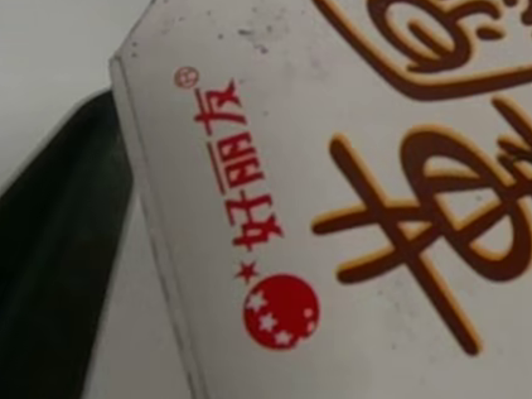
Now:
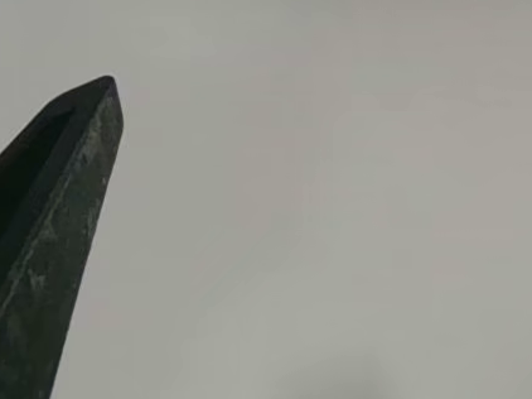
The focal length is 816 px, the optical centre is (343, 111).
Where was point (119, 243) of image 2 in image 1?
out of view
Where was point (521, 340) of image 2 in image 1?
out of view
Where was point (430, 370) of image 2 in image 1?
out of view
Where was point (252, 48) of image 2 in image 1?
hidden
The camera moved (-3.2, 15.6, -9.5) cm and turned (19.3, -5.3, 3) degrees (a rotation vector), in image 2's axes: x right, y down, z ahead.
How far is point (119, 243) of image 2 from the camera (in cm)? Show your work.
Match in image 1: out of view, so can't triangulate
Depth ≈ 30.1 cm
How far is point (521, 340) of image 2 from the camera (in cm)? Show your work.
Match in image 1: out of view, so can't triangulate
Depth ≈ 25.6 cm
